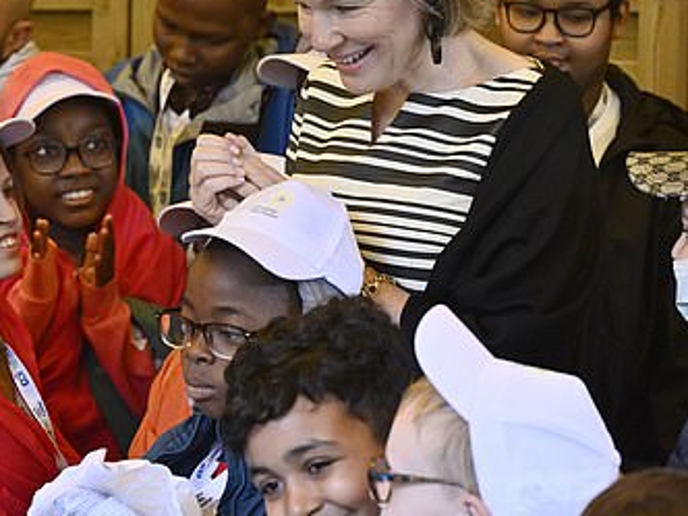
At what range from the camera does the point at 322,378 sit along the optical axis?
3.16 meters

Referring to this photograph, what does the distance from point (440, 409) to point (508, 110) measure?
69cm

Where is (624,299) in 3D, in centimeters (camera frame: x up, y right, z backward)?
(-8, 54, -415)

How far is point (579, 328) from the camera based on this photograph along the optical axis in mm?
3369

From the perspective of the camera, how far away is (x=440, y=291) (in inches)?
132

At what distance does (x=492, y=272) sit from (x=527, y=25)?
125 cm

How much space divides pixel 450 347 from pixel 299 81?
1265 millimetres

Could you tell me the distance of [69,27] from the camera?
578cm

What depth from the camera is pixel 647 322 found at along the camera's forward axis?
4153mm

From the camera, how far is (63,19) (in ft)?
19.0

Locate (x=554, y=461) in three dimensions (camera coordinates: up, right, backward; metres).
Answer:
(-0.26, 0.27, -2.74)

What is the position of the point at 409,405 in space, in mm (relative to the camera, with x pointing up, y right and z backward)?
(-197, 88, -2902)

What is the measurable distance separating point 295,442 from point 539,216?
0.53 m

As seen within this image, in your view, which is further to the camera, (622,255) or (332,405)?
(622,255)

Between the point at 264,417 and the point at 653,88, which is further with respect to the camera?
the point at 653,88

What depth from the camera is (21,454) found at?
12.9ft

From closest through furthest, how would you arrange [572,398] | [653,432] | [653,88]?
[572,398] < [653,432] < [653,88]

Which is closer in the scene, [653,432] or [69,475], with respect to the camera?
[69,475]

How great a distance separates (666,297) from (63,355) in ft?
4.01

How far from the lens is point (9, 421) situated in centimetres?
390

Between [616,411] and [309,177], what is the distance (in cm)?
82

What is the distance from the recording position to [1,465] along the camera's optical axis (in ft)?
12.7

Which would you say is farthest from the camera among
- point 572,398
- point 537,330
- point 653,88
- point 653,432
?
point 653,88
